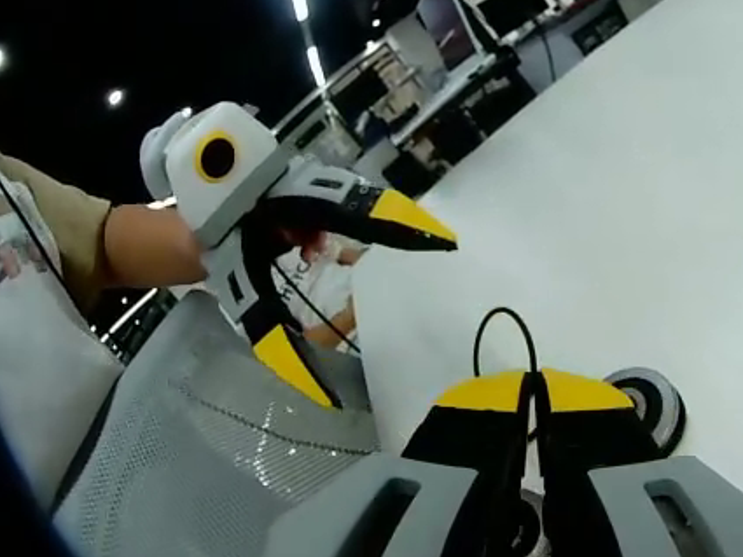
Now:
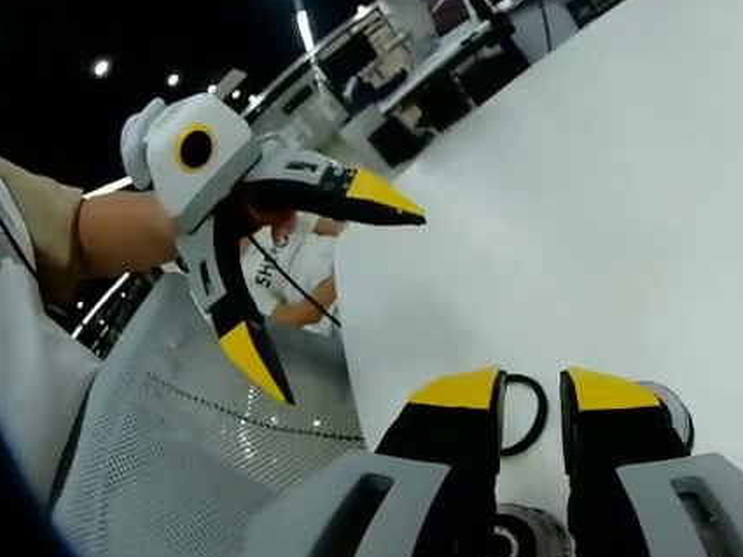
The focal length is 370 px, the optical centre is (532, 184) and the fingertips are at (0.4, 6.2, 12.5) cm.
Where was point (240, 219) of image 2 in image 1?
[268, 233]
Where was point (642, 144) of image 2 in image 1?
[639, 161]
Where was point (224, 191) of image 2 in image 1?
[249, 204]
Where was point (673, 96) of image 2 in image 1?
[668, 115]
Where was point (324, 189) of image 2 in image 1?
[348, 208]
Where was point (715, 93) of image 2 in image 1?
[707, 109]
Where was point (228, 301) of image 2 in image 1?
[261, 306]
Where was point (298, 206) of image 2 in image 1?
[323, 226]
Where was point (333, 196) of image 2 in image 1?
[357, 216]
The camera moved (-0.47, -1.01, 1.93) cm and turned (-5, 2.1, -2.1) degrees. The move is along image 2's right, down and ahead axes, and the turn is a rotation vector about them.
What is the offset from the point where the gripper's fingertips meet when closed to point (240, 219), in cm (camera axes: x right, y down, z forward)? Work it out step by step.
Match in image 1: (268, 233)
Lens distortion: too large to triangulate
Depth by eye ≈ 20.2 cm
Right of the camera ≈ -20.8 cm
Down from the camera ≈ 2.4 cm
From the fingertips = (right, down, depth) − fingertips = (-20.8, 2.4, 20.2) − (0.4, 6.2, 12.5) = (-21.2, -3.8, 7.7) cm
Between the fingers? no
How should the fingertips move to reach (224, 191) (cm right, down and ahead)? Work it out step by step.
Match in image 1: (249, 204)
Lens distortion: too large to triangulate
Depth by eye ≈ 17.5 cm
Right of the camera ≈ -19.6 cm
Down from the camera ≈ 0.4 cm
From the fingertips = (right, down, depth) − fingertips = (-19.6, 0.4, 17.5) − (0.4, 6.2, 12.5) = (-20.0, -5.8, 5.0) cm
Between the fingers? no
